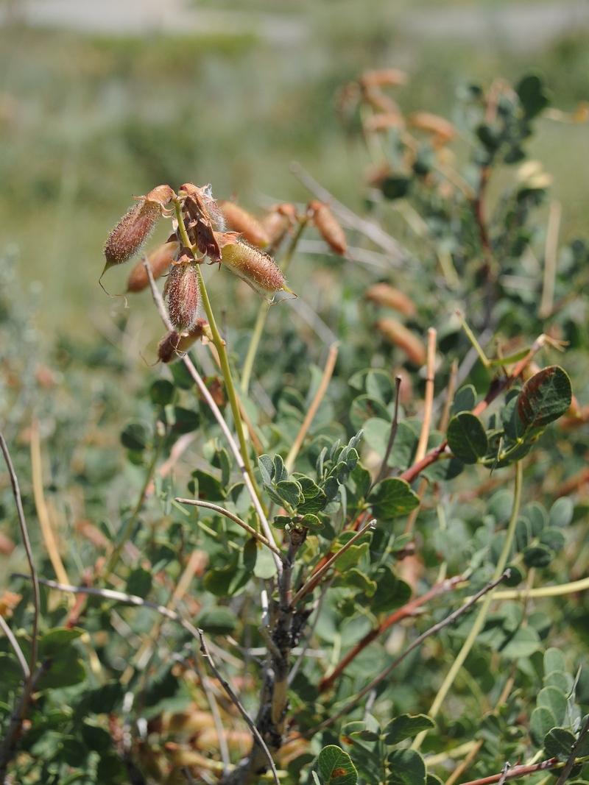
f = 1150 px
Prompt: Need the farther of the spot at 68,660 and the brown seed pod seen at 136,226 from the camera.
Response: The spot at 68,660.

Prompt: Could you check which is nearer to the camera, the cluster of seed pods seen at 211,246 or the spot at 238,513?
Response: The cluster of seed pods seen at 211,246.

Prompt: What's the depth to the thin branch seen at 219,420 (centimetres)?
Response: 26.5 cm.

Prompt: The dark brown branch seen at 406,653 is how far from the camera (centimetres)?
Response: 26.0 cm.

Prompt: For my depth test, please say which of the pod with pointed tip seen at 252,266 and the green stem seen at 482,609 is the farther object.
Response: The green stem.

Prompt: Tell me how far into the scene the spot at 361,658 sits, measured from the camera. Use centimetres.
Response: 30.9 cm.

Prompt: Give the 3D distance separating the brown seed pod seen at 136,226 and the thin branch seen at 219,420. Use centimetres.
Response: 5.0 cm.

Prompt: i need the depth for the spot at 157,666
Use centimetres.
Response: 32.8 cm.

